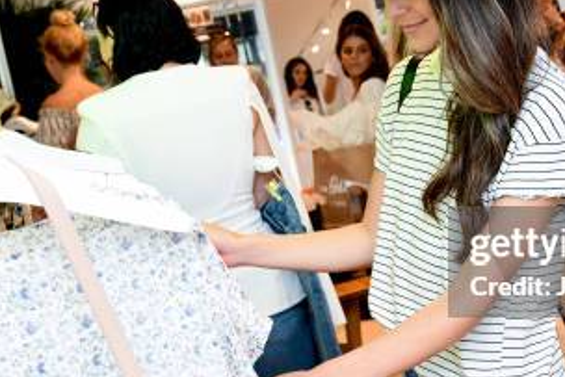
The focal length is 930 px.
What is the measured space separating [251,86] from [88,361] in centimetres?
129

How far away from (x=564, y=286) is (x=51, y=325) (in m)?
0.86

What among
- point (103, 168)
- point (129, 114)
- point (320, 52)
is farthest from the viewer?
point (320, 52)

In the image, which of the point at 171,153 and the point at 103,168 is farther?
the point at 171,153

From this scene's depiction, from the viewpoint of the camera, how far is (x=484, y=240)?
1.32 meters

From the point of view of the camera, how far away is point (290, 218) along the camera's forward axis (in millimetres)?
2285

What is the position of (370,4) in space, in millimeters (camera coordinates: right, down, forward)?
(657, -1373, 6845)

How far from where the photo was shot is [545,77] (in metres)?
1.34

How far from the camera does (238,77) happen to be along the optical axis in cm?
222

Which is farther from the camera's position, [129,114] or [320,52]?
[320,52]

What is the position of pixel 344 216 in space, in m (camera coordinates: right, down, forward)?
(0.25, 0.11, 3.66)

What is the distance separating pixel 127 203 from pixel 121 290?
103 mm

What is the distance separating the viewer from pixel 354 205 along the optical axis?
3.65 meters

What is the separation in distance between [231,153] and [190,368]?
1.17m

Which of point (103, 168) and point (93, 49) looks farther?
point (93, 49)

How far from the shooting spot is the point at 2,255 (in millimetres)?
1038

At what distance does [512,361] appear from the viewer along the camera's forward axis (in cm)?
139

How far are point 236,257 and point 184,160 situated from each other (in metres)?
0.66

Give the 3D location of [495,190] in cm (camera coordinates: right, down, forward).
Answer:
(30, 0, 130)

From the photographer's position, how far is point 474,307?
1309 millimetres

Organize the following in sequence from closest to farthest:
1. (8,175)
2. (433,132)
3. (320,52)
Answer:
(8,175) < (433,132) < (320,52)

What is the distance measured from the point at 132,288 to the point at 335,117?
2.75 m

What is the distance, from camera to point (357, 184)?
3.70 metres
